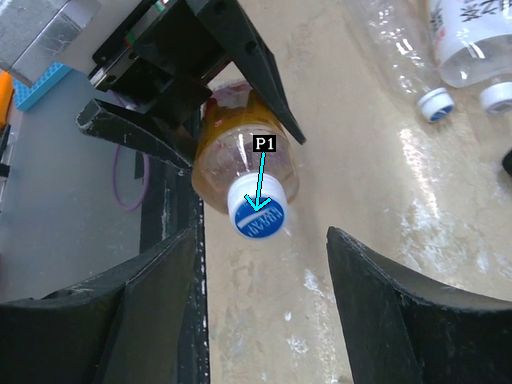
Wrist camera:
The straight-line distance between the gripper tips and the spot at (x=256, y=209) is 0.5 inches.
